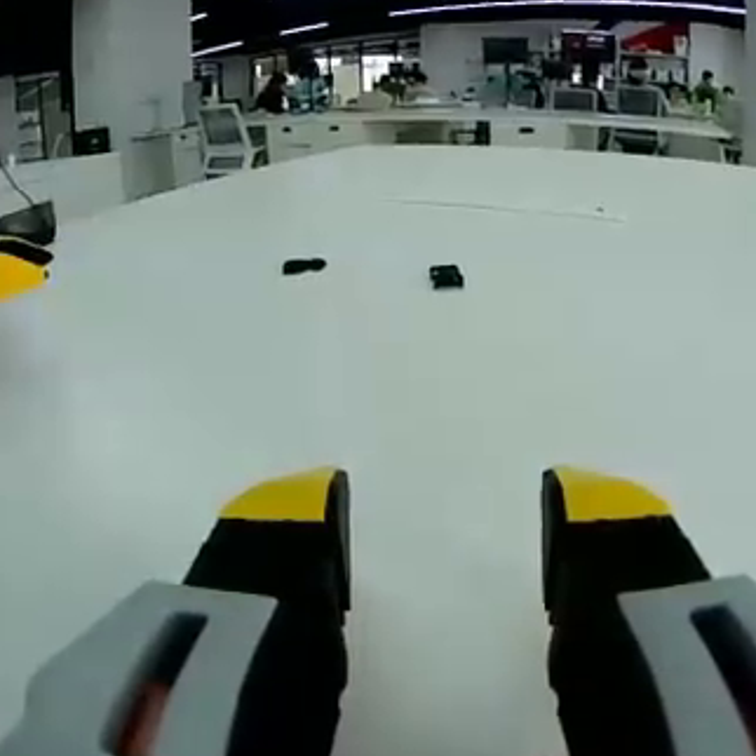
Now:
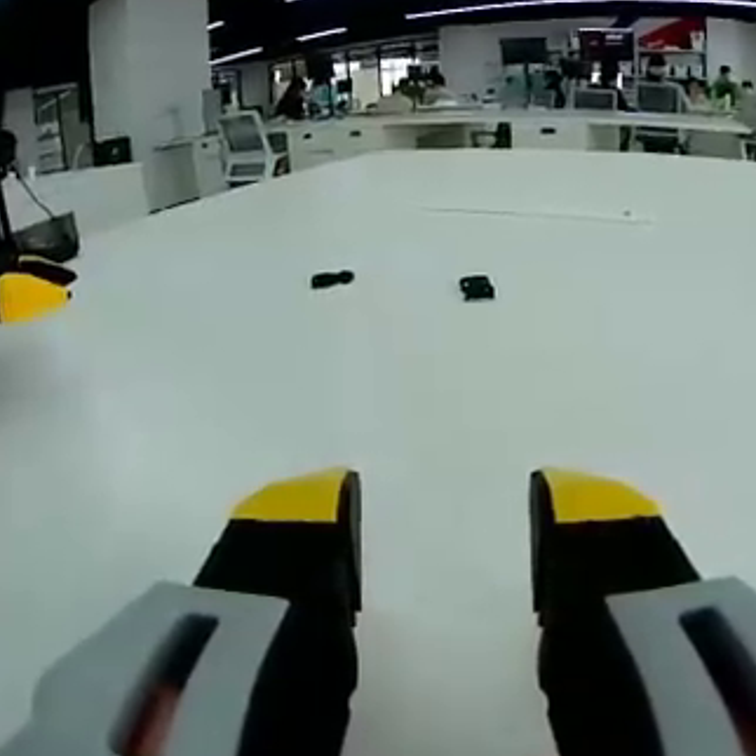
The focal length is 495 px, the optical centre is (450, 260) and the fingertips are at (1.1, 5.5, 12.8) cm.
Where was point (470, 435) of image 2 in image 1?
[446, 425]
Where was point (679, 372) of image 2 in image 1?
[656, 365]
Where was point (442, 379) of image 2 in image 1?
[416, 368]
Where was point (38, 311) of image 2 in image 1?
[16, 290]
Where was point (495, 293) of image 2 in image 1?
[464, 282]
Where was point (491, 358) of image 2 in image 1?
[466, 350]
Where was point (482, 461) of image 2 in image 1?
[458, 451]
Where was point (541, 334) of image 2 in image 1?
[517, 327]
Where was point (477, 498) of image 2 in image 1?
[461, 494]
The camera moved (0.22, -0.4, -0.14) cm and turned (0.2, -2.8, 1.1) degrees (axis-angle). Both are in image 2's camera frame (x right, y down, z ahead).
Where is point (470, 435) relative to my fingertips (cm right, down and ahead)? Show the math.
Same point in image 1: (446, 425)
Lens distortion: small
With the camera's turn undone = (446, 425) rotated by (-0.2, 2.8, -1.1) degrees = (473, 427)
Shift in y = 427 - 435 = -8 px, too small to triangulate
Depth: about 19.6 cm
Right of the camera: about 0.9 cm
Down from the camera: about 7.3 cm
From the fingertips = (right, down, depth) - fingertips = (0.9, 7.3, 19.6) - (1.1, 5.5, 12.8) = (-0.2, 1.8, 6.8) cm
Between the fingers? no
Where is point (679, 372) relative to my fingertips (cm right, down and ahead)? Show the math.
Same point in image 1: (656, 365)
Lens distortion: too large to triangulate
Depth: about 22.4 cm
Right of the camera: about 11.5 cm
Down from the camera: about 5.6 cm
From the fingertips = (right, down, depth) - fingertips = (11.5, 5.6, 22.4) - (1.1, 5.5, 12.8) = (10.4, 0.1, 9.6) cm
Between the fingers? no
